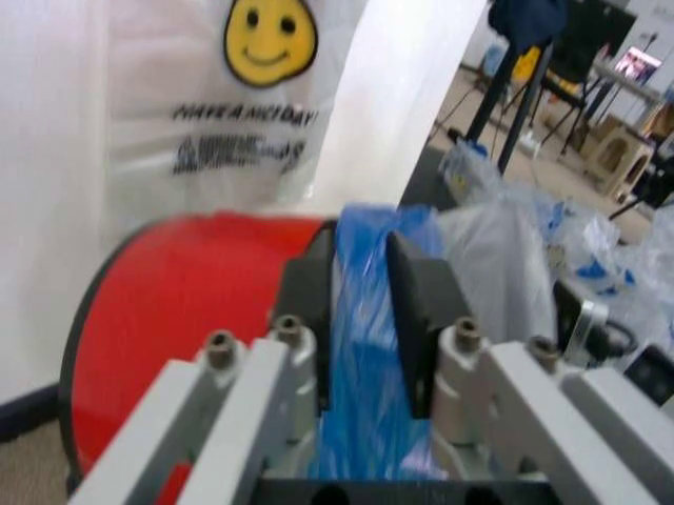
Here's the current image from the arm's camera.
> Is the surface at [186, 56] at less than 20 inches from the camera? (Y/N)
Y
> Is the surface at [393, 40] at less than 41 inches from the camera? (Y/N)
Y
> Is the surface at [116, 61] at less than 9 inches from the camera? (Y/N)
N
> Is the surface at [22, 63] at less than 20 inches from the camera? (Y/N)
Y
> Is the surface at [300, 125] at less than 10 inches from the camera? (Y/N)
N
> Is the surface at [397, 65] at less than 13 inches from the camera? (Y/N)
N
